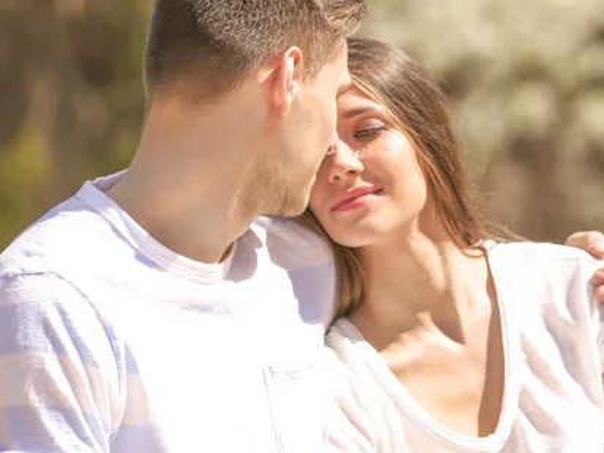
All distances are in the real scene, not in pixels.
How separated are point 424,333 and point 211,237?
3.53ft

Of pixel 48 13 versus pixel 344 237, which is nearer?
pixel 344 237

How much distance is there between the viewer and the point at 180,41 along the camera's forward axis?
461cm

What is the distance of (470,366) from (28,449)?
180 centimetres

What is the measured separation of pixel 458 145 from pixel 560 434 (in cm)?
81

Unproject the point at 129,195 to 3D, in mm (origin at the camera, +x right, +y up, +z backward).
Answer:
(-297, 54, -4634)

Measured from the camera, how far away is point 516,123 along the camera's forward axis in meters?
18.3

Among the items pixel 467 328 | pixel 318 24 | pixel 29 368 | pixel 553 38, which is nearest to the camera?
pixel 29 368

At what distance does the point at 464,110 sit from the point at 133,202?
1397cm

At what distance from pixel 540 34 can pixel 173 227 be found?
14169mm

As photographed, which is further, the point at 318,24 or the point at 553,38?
the point at 553,38

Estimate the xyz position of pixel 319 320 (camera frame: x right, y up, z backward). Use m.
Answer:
(0.04, -0.19, -5.38)

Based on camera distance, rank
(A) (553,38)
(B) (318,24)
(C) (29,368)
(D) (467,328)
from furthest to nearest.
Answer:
1. (A) (553,38)
2. (D) (467,328)
3. (B) (318,24)
4. (C) (29,368)

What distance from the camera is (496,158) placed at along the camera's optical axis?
18.6 m

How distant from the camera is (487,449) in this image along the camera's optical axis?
534 cm

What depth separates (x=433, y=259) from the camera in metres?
5.84

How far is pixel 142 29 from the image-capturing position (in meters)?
20.6

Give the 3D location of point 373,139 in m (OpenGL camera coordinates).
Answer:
(0.15, 0.18, -5.58)

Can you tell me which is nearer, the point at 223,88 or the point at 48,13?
the point at 223,88

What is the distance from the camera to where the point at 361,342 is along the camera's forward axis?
18.1 feet

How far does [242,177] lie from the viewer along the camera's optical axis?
476 cm

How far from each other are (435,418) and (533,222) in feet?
44.6

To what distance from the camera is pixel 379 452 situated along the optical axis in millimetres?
5339
